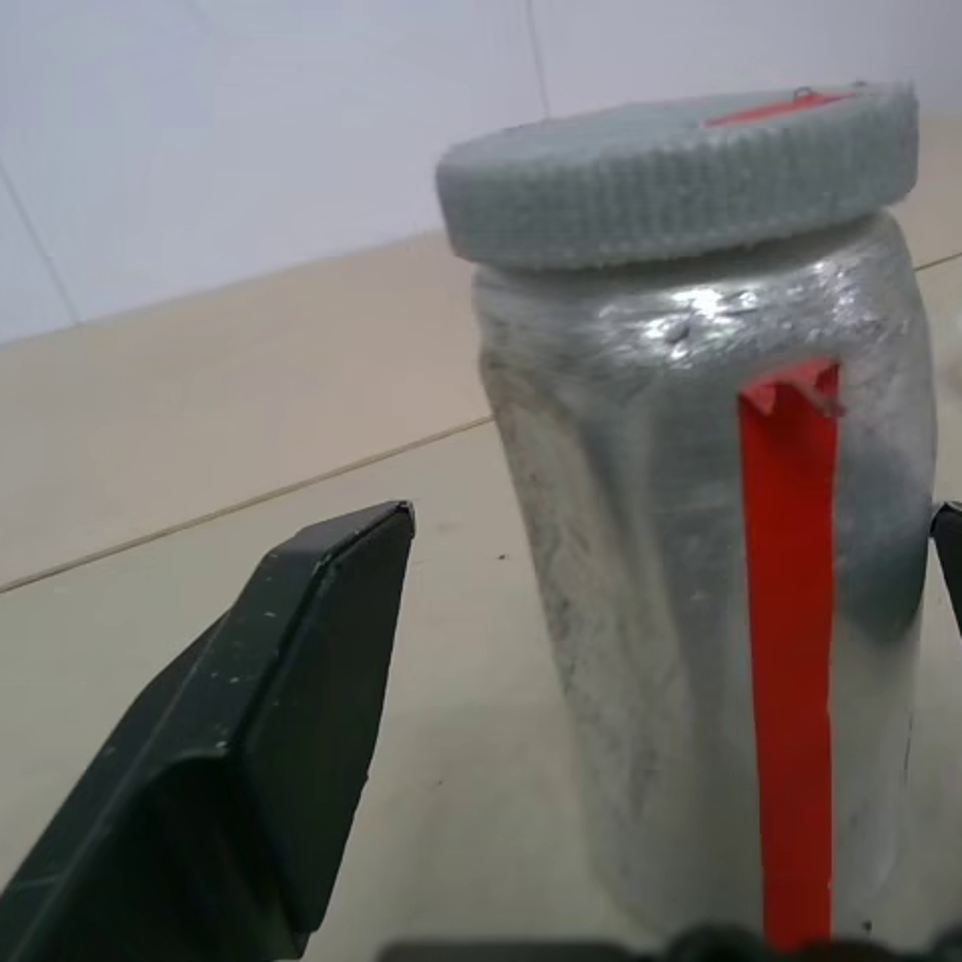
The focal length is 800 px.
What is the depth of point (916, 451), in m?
0.076
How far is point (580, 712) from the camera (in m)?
0.099
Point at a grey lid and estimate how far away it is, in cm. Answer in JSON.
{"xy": [642, 181], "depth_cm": 6.0}
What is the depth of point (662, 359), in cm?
6.5
